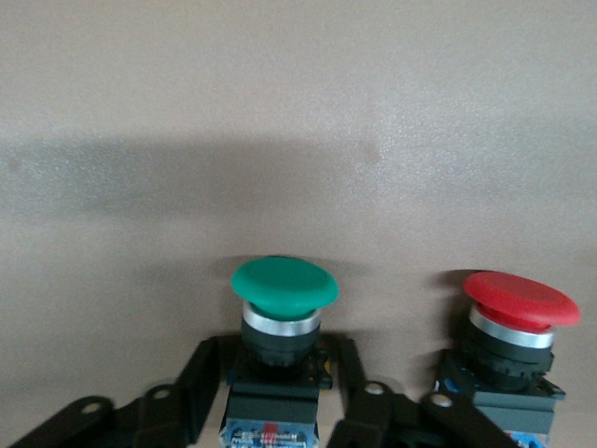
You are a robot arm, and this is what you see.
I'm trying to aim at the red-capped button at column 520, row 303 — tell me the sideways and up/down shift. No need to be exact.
Right: 3 inches, up: 1 inch
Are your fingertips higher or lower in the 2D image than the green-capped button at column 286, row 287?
Lower
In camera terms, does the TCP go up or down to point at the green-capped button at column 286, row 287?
Up
